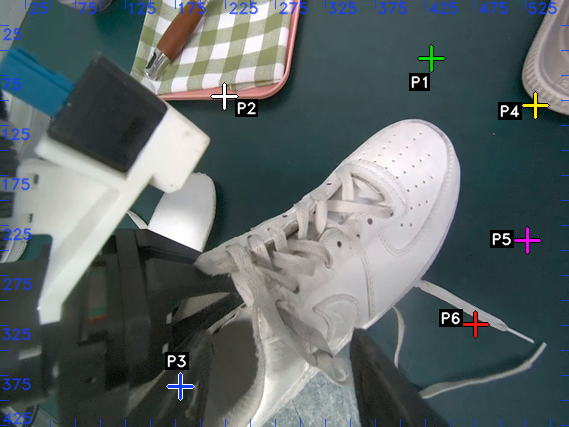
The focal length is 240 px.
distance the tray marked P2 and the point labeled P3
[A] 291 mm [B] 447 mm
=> [A] 291 mm
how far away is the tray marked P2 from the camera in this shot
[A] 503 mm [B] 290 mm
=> [B] 290 mm
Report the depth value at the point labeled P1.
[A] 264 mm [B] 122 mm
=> [A] 264 mm
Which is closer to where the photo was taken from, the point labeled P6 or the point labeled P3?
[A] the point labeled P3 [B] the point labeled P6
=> [A] the point labeled P3
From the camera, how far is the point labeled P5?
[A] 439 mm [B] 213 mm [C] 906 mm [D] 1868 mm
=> [B] 213 mm
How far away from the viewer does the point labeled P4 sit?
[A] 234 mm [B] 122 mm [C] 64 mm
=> [A] 234 mm
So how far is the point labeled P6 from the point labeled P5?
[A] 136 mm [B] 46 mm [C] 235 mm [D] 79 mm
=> [D] 79 mm
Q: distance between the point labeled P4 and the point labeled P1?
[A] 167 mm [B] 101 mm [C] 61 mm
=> [B] 101 mm
